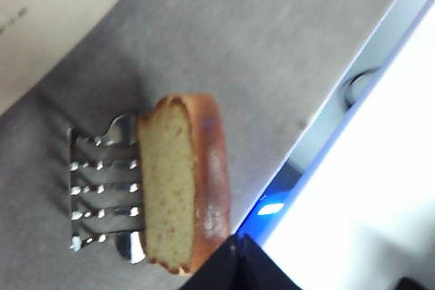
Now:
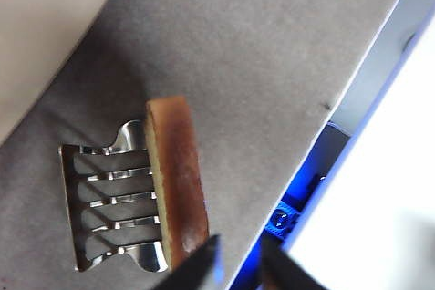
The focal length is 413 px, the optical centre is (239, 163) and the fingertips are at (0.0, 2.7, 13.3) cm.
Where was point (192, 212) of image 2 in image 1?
[219, 196]
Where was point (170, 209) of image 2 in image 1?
[198, 190]
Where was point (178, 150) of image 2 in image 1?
[209, 137]
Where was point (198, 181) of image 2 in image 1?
[225, 168]
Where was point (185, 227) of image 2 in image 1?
[209, 207]
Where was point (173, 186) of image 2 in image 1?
[204, 169]
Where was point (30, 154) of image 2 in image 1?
[19, 135]
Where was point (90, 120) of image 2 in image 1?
[84, 110]
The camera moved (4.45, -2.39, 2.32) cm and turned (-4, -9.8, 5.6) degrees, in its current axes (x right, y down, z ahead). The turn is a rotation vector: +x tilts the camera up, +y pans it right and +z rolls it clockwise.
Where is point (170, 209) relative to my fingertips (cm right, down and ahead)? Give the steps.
In image 1: (198, 190)
Lens distortion: small
With the camera's turn undone = (198, 190) rotated by (4, 9.8, -5.6) degrees = (270, 161)
Parallax in x = 270 − 170 = 100 px
Pixels from centre = 270 − 239 = 31 px
Depth = (focal length × move right − pixels from centre × move ahead) / parallax = (413 × 4.45 − 31 × 2.32) / 100 = (1837.85 − 71.92) / 100 = 1765.93 / 100 = 17.7 cm
Right of the camera = (x − centre x) × depth / focal length = (170 − 239) × 17.7 / 413 = -3.0 cm
Down from the camera = (y − centre y) × depth / focal length = (209 − 163) × 17.7 / 413 = 2.0 cm
From the fingertips = (right, down, depth) − fingertips = (-3.0, 2.0, 17.7) − (0.0, 2.7, 13.3) = (-3.0, -0.7, 4.4) cm
Is that point where the fingertips would close? no
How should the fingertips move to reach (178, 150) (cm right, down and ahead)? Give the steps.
In image 1: (209, 137)
Lens distortion: small
With the camera's turn undone = (209, 137) rotated by (4, 9.8, -5.6) degrees = (276, 107)
Parallax in x = 276 − 178 = 98 px
Pixels from centre = 276 − 239 = 37 px
Depth = (focal length × move right − pixels from centre × move ahead) / parallax = (413 × 4.45 − 37 × 2.32) / 98 = (1837.85 − 85.84) / 98 = 1752.01 / 98 = 17.9 cm
Right of the camera = (x − centre x) × depth / focal length = (178 − 239) × 17.9 / 413 = -2.6 cm
Down from the camera = (y − centre y) × depth / focal length = (150 − 163) × 17.9 / 413 = -0.6 cm
From the fingertips = (right, down, depth) − fingertips = (-2.6, -0.6, 17.9) − (0.0, 2.7, 13.3) = (-2.6, -3.3, 4.6) cm
Is that point where the fingertips would close? no
